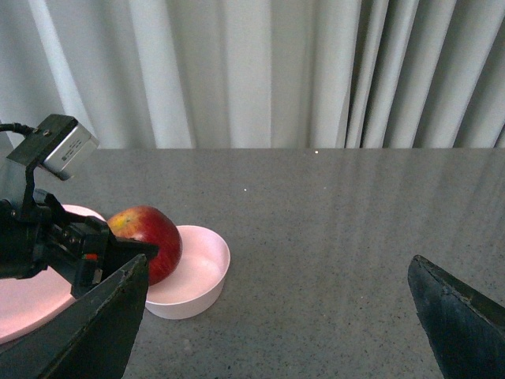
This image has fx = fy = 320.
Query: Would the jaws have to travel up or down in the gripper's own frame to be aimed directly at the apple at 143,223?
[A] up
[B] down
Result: [B] down
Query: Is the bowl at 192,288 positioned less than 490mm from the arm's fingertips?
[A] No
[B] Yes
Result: [B] Yes
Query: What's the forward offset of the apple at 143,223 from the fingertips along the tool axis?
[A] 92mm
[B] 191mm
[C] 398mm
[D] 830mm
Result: [B] 191mm
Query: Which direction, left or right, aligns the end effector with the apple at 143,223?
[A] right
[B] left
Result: [B] left
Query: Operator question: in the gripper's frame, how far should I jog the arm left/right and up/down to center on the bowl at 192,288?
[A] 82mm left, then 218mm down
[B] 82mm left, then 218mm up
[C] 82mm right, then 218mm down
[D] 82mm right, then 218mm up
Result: [A] 82mm left, then 218mm down
